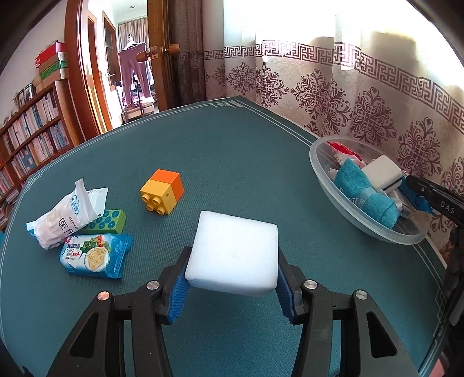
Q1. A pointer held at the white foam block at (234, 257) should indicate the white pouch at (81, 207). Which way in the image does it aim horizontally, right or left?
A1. left

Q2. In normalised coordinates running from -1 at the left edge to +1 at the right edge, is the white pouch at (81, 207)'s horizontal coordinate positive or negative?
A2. negative

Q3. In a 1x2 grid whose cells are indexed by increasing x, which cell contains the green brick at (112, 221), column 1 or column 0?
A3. column 0

